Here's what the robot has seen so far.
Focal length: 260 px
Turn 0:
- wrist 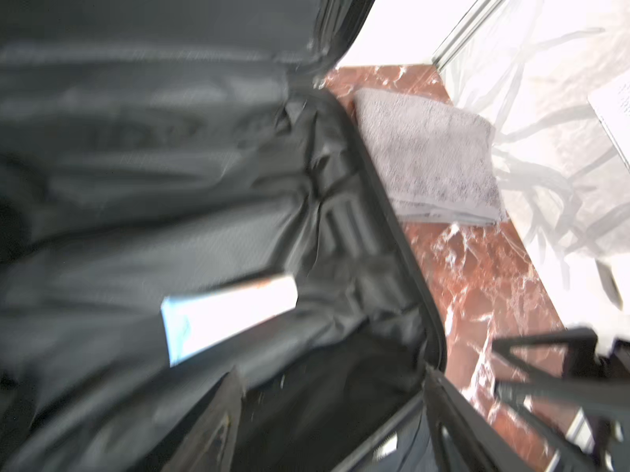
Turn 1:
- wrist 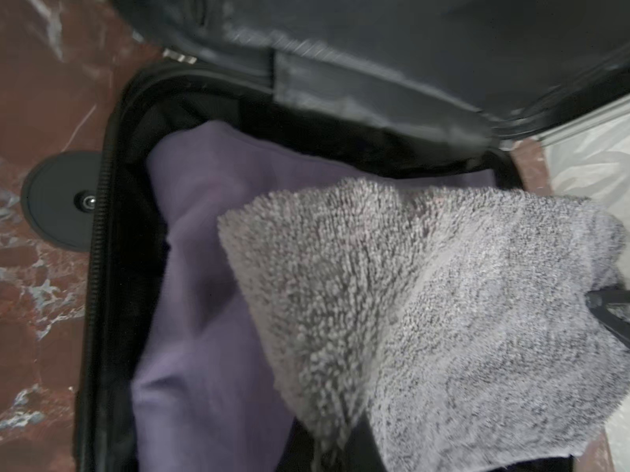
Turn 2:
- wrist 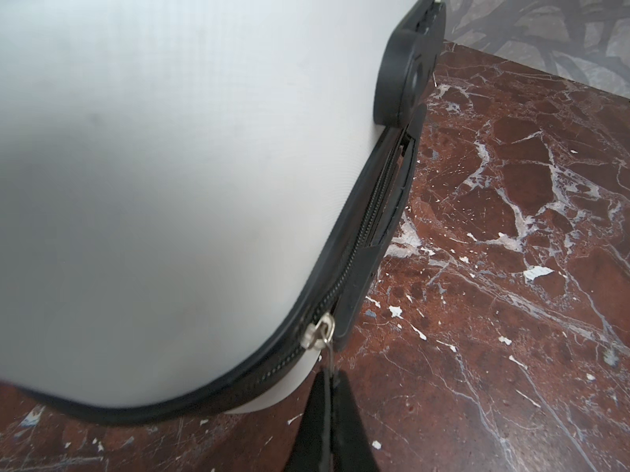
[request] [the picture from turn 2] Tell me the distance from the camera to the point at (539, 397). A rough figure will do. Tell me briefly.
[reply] The depth at the point at (539, 397) is 168mm.
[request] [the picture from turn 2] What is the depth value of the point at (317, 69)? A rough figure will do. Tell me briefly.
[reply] From the lens, the point at (317, 69) is about 63mm away.
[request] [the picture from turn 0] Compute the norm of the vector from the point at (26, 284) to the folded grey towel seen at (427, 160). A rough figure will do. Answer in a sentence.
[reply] The real-world distance between the point at (26, 284) and the folded grey towel seen at (427, 160) is approximately 495mm.
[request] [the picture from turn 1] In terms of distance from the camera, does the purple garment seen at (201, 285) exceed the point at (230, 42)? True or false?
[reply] false
